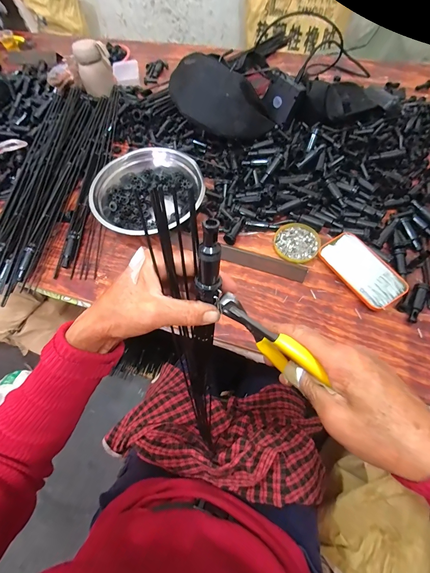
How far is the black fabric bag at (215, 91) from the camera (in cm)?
60.3
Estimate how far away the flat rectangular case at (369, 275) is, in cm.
48.1
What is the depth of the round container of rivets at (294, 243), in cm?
52.5
